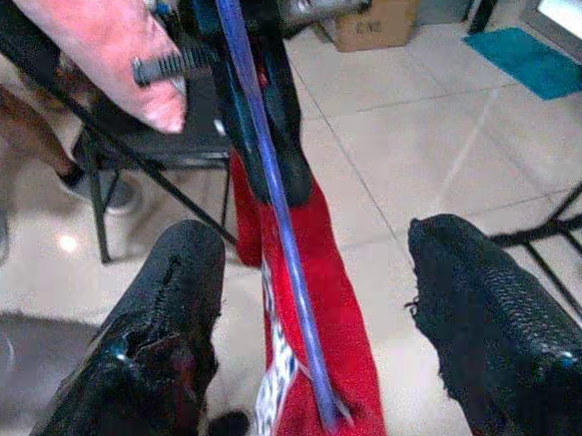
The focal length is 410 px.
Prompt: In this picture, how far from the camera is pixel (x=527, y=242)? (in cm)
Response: 104.7 cm

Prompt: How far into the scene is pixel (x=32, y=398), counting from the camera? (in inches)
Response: 12.5 in

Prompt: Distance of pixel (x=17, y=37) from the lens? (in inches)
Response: 24.7 in

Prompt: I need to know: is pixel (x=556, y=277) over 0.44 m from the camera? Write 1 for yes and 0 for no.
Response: 1

